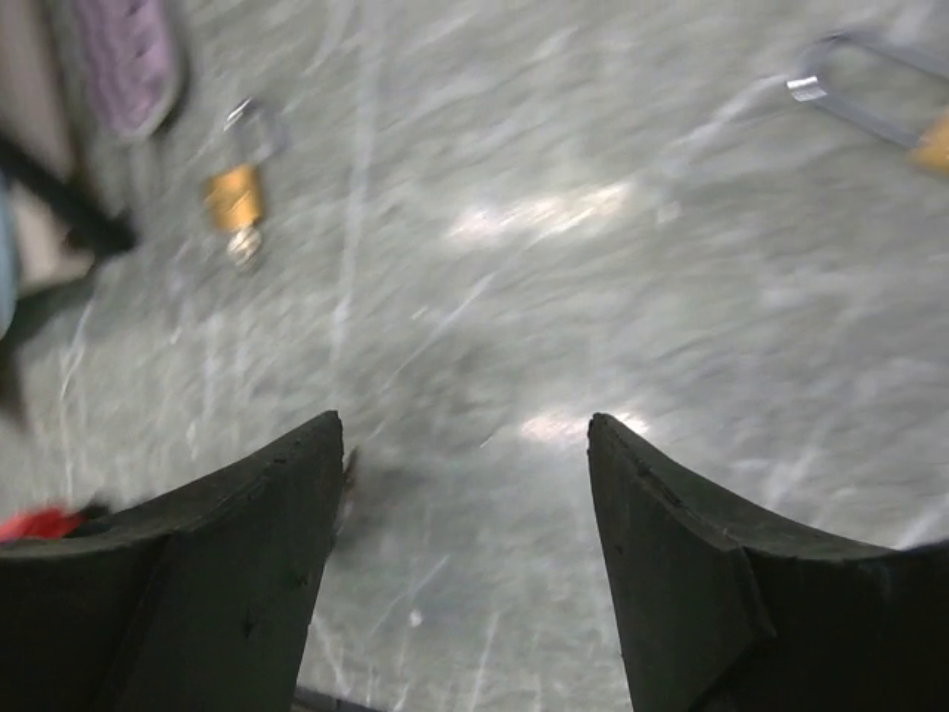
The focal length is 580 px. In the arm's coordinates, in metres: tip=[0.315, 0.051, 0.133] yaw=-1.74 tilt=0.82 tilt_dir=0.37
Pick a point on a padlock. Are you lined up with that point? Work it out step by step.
Padlock: pixel (927, 149)
Going straight down, the gripper lands at: (612, 346)
Error right in the image ≈ 0.103 m
Error up in the image ≈ 0.074 m
Image right, in the arm's axes = (cos(yaw), sin(yaw)) = (cos(-1.74), sin(-1.74)) = (-0.168, -0.986)
Image up, in the arm's axes = (-sin(yaw), cos(yaw)) = (0.986, -0.168)
Move = error right × image right + error up × image up = 0.103 × (-0.168, -0.986) + 0.074 × (0.986, -0.168) = (0.056, -0.114) m
Target = tip + move = (0.315, 0.051) + (0.056, -0.114) = (0.371, -0.063) m
Distance to move = √(0.056² + (-0.114)²) = 0.127 m
Lined up (within 0.02 m)? 0.127 ≥ 0.02, so no
